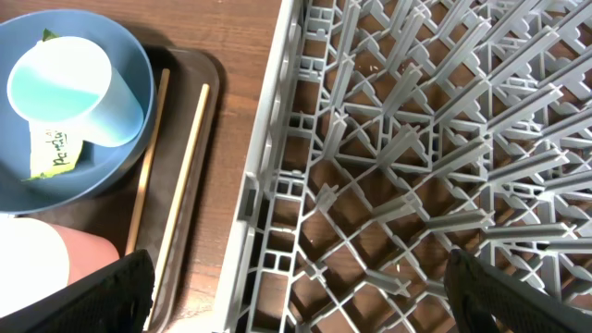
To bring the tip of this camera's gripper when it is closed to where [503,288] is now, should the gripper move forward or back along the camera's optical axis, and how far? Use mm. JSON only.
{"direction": "back", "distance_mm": 25}

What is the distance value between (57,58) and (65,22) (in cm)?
8.4

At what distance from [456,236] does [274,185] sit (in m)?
0.180

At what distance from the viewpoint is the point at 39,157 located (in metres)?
0.288

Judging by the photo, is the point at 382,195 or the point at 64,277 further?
the point at 382,195

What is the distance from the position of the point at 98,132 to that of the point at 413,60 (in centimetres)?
32.3

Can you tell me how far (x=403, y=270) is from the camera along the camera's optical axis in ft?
0.883

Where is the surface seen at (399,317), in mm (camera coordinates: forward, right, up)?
(246, 87, -126)

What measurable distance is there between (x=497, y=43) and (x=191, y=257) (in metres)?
0.394

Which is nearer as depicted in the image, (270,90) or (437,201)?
(270,90)

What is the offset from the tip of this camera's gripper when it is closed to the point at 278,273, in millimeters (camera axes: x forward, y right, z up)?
(166, -12, -59)

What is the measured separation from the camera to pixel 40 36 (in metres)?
0.296

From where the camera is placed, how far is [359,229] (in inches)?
10.67

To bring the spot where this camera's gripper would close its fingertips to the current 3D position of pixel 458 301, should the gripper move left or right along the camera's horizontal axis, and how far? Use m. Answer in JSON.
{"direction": "right", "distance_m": 0.049}

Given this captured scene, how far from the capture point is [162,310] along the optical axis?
0.843ft

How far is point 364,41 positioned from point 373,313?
27.0 cm

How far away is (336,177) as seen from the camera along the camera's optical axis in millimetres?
294

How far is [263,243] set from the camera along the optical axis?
0.870 feet

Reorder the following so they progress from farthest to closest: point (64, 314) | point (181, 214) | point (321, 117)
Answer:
1. point (321, 117)
2. point (181, 214)
3. point (64, 314)

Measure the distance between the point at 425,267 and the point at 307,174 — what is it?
13.8 cm

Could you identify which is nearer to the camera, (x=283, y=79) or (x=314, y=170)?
(x=283, y=79)

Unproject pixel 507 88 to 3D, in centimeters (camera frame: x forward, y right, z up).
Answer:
(31.1, 22.4, 8.0)

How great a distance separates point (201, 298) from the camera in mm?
266

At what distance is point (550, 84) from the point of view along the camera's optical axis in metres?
0.230

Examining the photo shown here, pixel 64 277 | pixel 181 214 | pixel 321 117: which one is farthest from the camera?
pixel 321 117

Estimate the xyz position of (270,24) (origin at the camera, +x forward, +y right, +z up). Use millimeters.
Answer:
(346, -26, 163)

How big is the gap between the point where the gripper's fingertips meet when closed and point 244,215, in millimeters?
108
